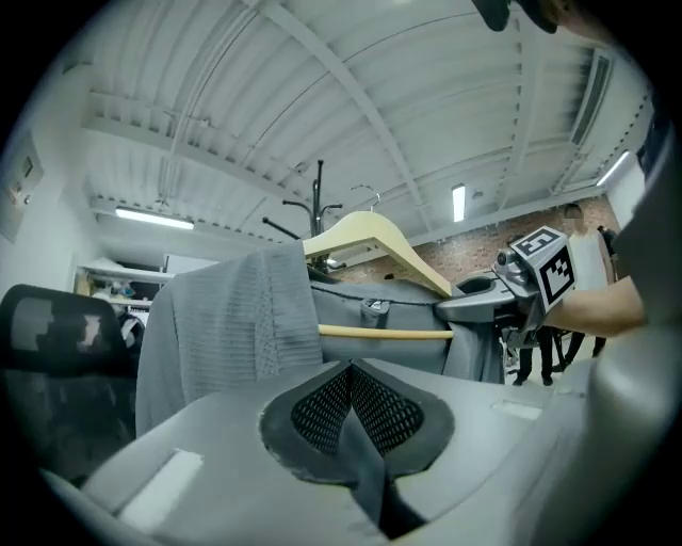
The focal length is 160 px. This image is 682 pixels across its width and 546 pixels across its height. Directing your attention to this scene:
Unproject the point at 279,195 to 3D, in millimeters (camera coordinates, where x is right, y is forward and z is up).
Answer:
(-826, 1892, 1027)

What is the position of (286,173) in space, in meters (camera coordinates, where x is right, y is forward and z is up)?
(-0.695, 1.708, 1.232)

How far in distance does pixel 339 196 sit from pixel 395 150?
107.9cm

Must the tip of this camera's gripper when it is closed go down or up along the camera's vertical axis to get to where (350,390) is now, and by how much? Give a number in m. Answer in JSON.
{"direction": "down", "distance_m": 0.026}

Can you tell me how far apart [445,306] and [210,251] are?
155.63 inches

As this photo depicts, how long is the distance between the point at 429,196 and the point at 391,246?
2833 mm

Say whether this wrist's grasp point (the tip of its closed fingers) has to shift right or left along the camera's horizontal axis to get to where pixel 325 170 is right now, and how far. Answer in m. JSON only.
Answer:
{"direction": "left", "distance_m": 0.225}

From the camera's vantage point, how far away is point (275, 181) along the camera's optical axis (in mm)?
1808

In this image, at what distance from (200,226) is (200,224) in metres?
0.037

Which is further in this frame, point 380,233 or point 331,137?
point 331,137

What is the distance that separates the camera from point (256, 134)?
114.9 centimetres

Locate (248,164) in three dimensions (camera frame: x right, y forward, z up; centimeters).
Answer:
(-107.0, 146.2, 124.6)

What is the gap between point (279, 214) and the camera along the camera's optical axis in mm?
2506

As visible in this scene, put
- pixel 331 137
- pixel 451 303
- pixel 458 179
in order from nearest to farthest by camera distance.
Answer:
pixel 451 303
pixel 331 137
pixel 458 179

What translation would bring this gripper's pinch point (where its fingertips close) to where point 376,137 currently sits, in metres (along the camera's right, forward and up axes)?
(0.340, 1.254, 1.493)

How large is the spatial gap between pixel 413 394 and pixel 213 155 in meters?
2.222

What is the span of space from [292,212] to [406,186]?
1.835 meters

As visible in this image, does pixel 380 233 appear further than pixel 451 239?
No

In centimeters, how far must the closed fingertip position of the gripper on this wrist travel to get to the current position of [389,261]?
382.7

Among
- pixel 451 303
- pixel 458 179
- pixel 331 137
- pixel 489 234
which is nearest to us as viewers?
pixel 451 303

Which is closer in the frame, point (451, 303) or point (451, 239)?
point (451, 303)

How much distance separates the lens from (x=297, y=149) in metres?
1.424

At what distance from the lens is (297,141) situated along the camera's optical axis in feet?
4.348

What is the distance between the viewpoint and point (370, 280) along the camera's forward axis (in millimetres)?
3940

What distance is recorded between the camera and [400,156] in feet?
4.757

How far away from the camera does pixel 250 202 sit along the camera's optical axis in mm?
2067

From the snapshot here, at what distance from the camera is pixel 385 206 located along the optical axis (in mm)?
2582
